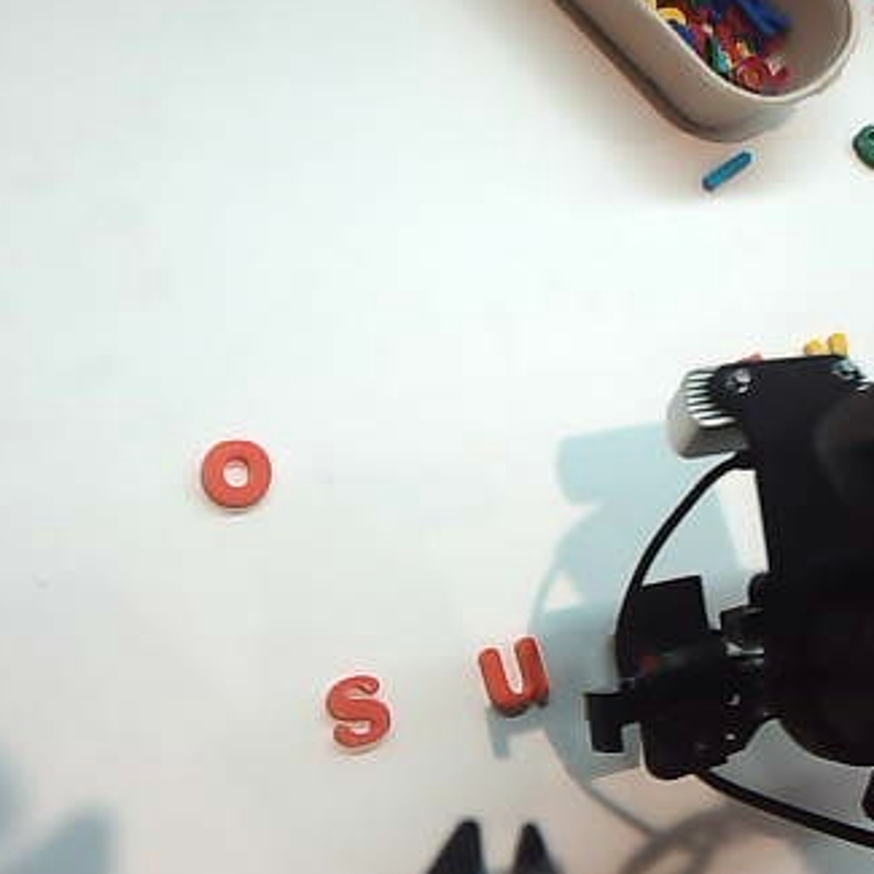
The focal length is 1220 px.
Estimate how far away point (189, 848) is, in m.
0.392
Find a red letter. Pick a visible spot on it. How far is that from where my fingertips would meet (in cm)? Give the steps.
Where the fingertips would meet: at (495, 869), depth ≈ 9.5 cm
Red letter: at (350, 700), depth ≈ 42.6 cm
Ahead = object depth - fingertip depth = 42.6 - 9.5 = 33.1 cm
Right of the fingertips ≈ -8.3 cm
Down from the fingertips ≈ 7.4 cm
Straight-line distance = √(ahead² + right² + down²) = √(33.1² + (-8.3)² + 7.4²) = 34.9 cm
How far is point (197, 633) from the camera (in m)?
0.419
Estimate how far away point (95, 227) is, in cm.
46.3
